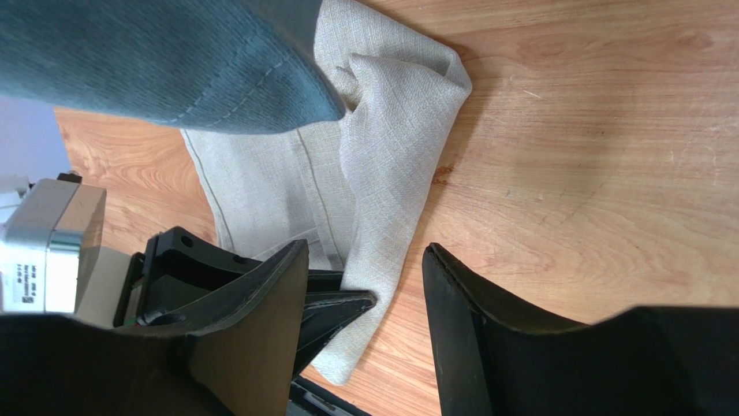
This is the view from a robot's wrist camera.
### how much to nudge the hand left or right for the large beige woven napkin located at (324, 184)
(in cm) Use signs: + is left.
2.7

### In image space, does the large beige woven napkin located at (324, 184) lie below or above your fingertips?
above

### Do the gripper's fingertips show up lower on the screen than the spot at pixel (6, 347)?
no

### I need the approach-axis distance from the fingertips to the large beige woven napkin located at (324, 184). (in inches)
3.6

